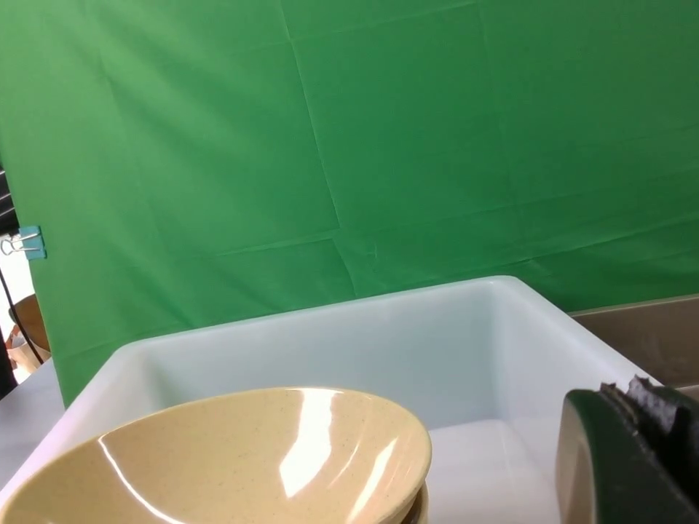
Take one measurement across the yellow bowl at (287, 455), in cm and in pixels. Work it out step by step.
Real size ≈ 22.2 cm
Edges: (62, 455), (430, 455)
Apparent size = 430 - 62 = 368 px
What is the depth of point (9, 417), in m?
1.020
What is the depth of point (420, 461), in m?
0.355
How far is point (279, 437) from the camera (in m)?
0.457
